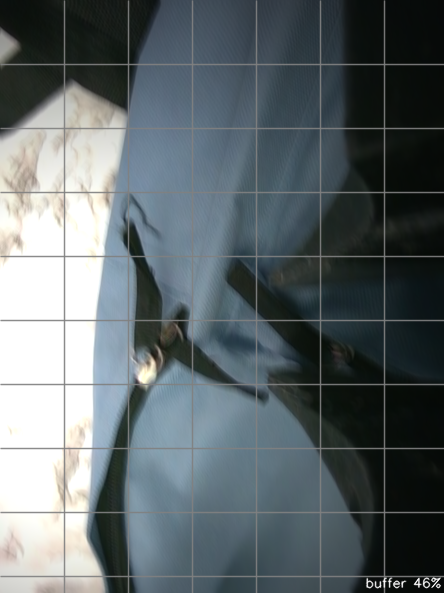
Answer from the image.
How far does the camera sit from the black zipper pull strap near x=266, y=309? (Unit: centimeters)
Around 15.3cm
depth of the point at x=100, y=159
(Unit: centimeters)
Around 23.5cm
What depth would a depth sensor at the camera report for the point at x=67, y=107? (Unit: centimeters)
Around 22.9cm
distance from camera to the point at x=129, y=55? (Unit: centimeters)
Around 20.0cm
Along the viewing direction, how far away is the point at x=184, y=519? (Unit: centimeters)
Around 18.2cm
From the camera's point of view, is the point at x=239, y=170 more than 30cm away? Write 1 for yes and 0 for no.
0
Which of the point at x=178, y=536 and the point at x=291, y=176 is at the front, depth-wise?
The point at x=291, y=176
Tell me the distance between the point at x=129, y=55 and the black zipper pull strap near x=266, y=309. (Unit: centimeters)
Around 14.5cm
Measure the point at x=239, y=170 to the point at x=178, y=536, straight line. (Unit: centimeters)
Around 16.2cm
